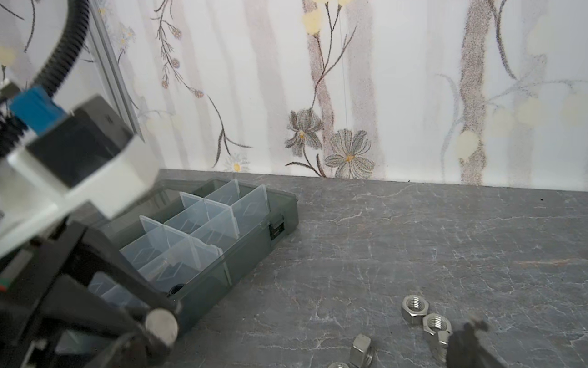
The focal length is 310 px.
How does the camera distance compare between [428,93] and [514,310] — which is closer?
[514,310]

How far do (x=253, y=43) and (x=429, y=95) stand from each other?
338 millimetres

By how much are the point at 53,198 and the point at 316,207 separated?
0.428 meters

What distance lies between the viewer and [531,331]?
0.912 ft

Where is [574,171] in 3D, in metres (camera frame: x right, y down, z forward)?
(0.421, -0.018, 0.472)

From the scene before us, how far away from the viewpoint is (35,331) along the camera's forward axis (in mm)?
147

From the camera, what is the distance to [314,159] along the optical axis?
646mm

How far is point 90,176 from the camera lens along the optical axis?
0.134 meters

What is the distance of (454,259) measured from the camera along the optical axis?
37.3 centimetres

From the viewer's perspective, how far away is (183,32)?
65.1cm

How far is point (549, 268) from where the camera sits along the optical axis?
33.7 centimetres

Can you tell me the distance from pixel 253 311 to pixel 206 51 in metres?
0.516

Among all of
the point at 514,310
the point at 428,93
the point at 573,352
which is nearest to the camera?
the point at 573,352

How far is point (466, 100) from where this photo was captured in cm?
49.3

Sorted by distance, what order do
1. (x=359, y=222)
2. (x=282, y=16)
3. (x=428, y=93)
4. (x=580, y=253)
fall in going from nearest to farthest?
(x=580, y=253), (x=359, y=222), (x=428, y=93), (x=282, y=16)

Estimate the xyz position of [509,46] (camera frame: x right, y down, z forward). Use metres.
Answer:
(0.309, -0.185, 0.447)

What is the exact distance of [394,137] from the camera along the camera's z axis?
561 mm

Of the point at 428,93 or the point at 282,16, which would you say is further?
the point at 282,16

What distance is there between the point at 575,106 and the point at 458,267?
0.296 m

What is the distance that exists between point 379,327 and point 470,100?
0.368m

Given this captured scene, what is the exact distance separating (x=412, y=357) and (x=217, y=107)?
58.7cm

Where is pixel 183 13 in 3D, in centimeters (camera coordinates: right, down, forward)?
(-23.3, -33.3, 63.3)

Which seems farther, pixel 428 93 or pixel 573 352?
pixel 428 93
